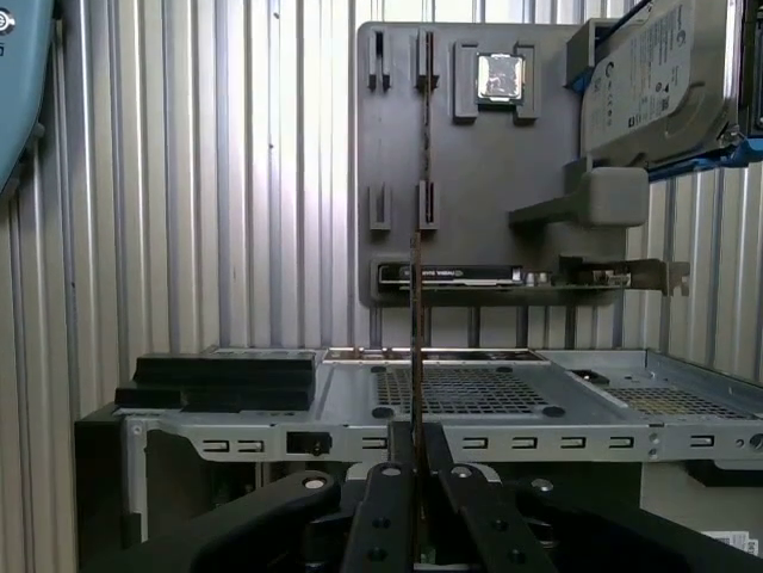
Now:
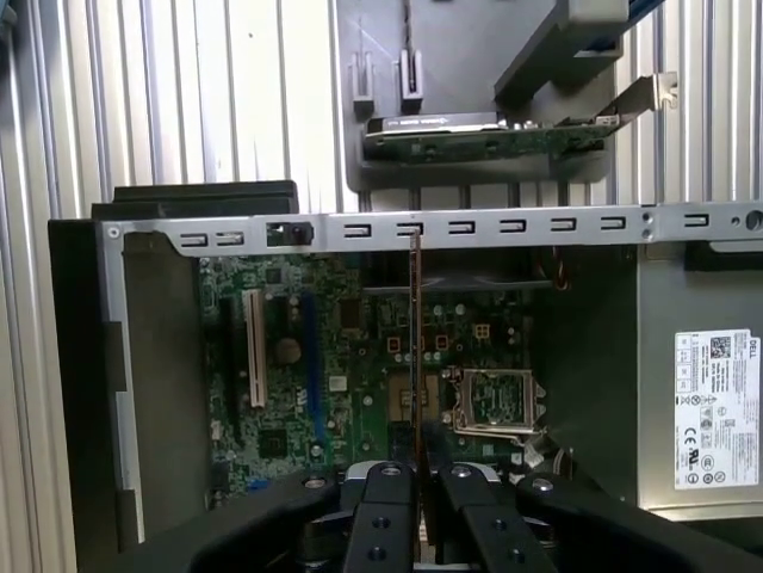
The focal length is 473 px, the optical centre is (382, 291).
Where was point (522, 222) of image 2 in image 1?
[534, 439]
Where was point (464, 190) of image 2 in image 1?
[473, 310]
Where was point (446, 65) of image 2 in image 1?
[463, 191]
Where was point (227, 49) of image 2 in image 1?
[247, 165]
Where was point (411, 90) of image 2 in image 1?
[428, 220]
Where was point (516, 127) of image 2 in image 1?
[530, 280]
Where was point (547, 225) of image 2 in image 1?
[558, 442]
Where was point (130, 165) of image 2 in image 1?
[146, 273]
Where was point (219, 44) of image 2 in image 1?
[240, 159]
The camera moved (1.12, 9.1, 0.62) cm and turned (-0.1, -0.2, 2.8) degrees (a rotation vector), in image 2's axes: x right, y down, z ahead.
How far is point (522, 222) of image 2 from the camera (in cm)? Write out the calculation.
Same point in image 1: (534, 439)
Lens distortion: small
Without the rotation = (534, 439) rotated by (0.1, 0.2, -2.8) degrees = (543, 431)
Disparity in y = 431 - 222 = 209 px
Pixels from centre = 431 - 291 = 140 px
Depth = (focal length · move down - pixels from centre · move ahead) / disparity = (473 · 9.1 - 140 · 0.62) / 209 = (4304.3 - 86.8) / 209 = 4217.5 / 209 = 20.2 cm
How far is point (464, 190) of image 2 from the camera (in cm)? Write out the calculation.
Same point in image 1: (473, 310)
Lens distortion: small
Without the rotation = (473, 310) rotated by (0.1, 0.2, -2.8) degrees = (476, 305)
Disparity in y = 305 - 190 = 115 px
Pixels from centre = 305 - 291 = 14 px
Depth = (focal length · move down - pixels from centre · move ahead) / disparity = (473 · 9.1 - 14 · 0.62) / 115 = (4304.3 - 8.68) / 115 = 4295.62 / 115 = 37.4 cm
